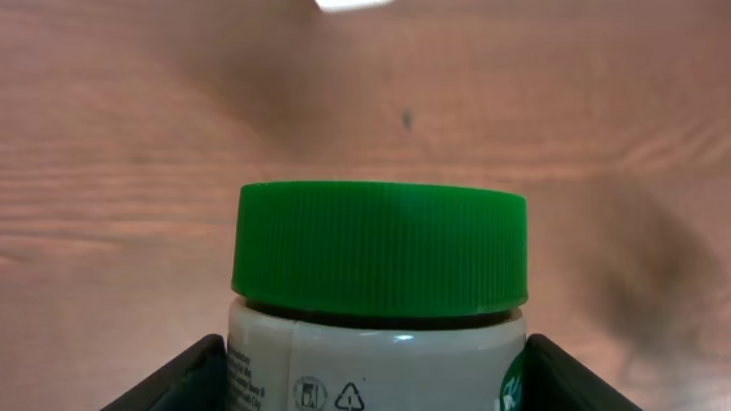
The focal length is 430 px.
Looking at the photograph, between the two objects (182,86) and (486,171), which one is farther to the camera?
(486,171)

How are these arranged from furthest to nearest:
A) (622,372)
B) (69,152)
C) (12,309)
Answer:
(622,372), (69,152), (12,309)

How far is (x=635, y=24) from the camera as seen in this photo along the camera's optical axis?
0.52m

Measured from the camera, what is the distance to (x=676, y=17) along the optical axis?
1.754 feet

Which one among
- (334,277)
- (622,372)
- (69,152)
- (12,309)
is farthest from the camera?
(622,372)

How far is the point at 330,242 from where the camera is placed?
0.07 metres

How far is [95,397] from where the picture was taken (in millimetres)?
328

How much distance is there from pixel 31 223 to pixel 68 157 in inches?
2.33

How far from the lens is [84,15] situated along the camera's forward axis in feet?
1.22

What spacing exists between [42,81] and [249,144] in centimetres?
17.3

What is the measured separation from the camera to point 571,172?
460 millimetres

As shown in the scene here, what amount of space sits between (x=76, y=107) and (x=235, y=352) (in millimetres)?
372

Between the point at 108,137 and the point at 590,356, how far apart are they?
0.50 meters

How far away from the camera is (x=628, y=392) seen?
1.418 ft

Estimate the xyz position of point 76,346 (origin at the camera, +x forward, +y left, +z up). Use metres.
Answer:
(0.331, 0.225, -0.110)

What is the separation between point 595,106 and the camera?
48.2 cm

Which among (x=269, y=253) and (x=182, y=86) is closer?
(x=269, y=253)

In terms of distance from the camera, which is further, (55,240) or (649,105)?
(649,105)

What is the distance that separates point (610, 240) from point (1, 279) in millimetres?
563

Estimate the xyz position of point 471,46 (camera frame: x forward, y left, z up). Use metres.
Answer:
(0.457, -0.115, 0.172)

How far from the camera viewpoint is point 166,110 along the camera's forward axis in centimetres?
37.5

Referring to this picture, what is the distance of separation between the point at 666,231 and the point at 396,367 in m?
0.53

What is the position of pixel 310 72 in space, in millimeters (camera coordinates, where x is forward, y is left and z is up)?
(411, 53, 128)
